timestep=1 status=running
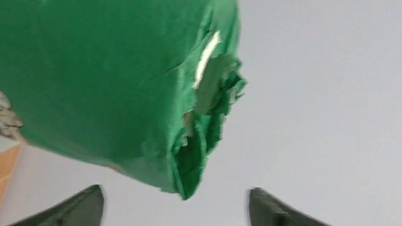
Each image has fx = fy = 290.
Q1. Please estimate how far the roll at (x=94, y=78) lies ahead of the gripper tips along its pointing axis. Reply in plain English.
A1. Something like 2.4 centimetres.

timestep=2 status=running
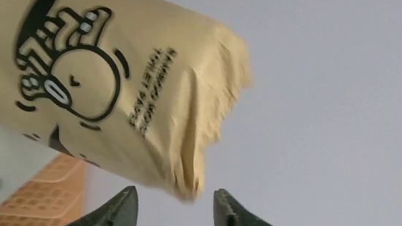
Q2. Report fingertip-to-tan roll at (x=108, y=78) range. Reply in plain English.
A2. approx 6.4 centimetres

